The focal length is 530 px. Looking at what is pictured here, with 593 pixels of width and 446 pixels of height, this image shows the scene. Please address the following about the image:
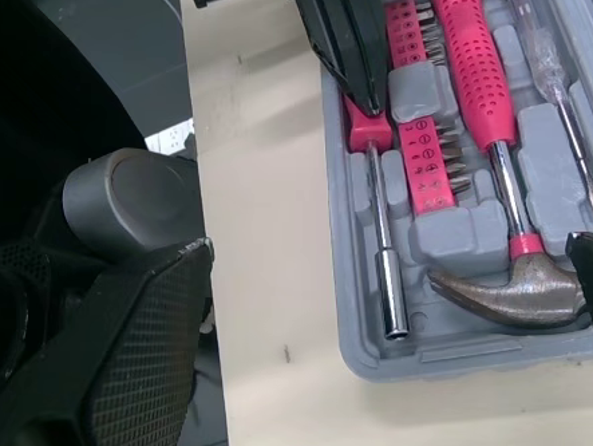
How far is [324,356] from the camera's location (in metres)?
0.222

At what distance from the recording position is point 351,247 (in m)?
0.211

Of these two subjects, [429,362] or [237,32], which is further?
[237,32]

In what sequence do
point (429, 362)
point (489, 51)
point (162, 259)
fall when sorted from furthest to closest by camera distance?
point (489, 51) > point (429, 362) > point (162, 259)

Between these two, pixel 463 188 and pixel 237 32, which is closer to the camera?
pixel 463 188

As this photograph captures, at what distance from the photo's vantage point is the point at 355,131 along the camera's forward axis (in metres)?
0.225

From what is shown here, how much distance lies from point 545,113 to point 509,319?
86mm

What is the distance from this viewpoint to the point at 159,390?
76 mm

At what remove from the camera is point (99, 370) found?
61 mm

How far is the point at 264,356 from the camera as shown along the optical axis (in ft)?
0.760

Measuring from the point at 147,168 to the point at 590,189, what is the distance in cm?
28.5

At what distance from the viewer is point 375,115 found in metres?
0.225

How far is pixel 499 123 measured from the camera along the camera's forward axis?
0.207 metres

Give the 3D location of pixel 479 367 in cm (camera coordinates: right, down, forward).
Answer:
(6.3, 5.0, 17.8)

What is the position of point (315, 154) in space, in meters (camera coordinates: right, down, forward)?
(0.010, -0.035, 0.266)

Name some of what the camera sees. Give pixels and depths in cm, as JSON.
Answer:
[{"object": "bit driver", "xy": [382, 214], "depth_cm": 21.5}, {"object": "hammer", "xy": [479, 54], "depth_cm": 22.3}, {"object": "open tool case", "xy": [352, 281], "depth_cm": 20.5}]

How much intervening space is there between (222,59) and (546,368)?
244mm

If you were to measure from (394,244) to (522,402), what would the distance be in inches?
2.99
